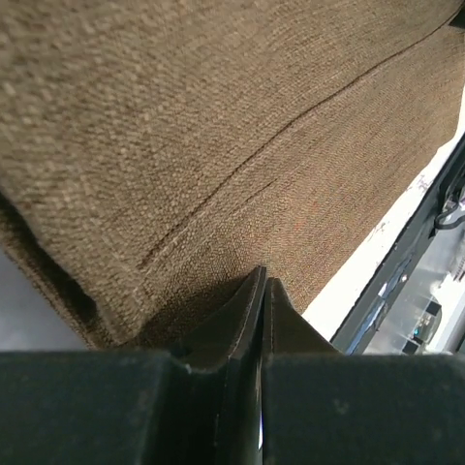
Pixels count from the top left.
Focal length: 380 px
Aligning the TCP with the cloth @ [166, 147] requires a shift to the left.
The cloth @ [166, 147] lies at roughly 9 centimeters from the camera.
